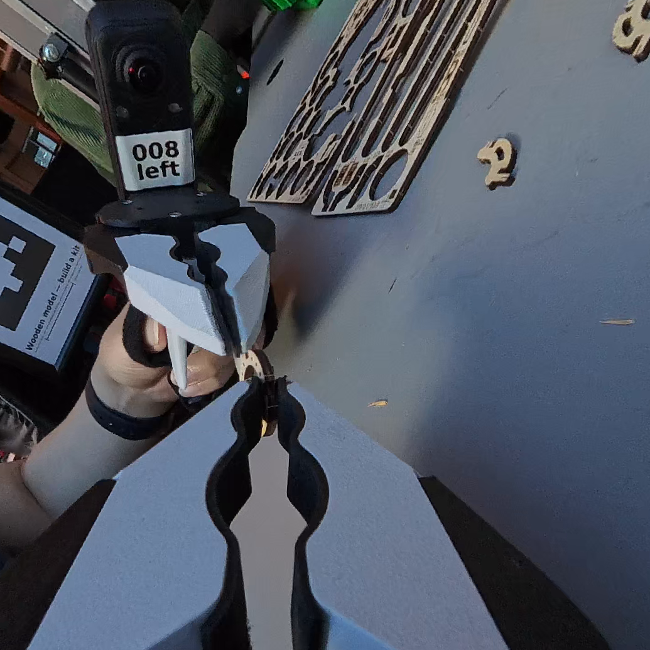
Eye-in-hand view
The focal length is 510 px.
Q: How far is point (x=382, y=576) from me, looking through this camera?
A: 2.8 inches.
Q: the depth at point (x=617, y=181)?
A: 6.2 inches.
Q: Point (x=325, y=140) or point (x=579, y=118): which one is farther away from the camera?
A: Point (x=325, y=140).
Q: the depth at point (x=423, y=513)?
A: 3.3 inches.
Q: I'd like the distance from the camera to point (x=59, y=487).
A: 14.9 inches.
Q: what depth is point (x=353, y=68) at
A: 15.8 inches.
Q: what is distance between point (x=353, y=68) and point (x=423, y=513)
A: 14.9 inches.
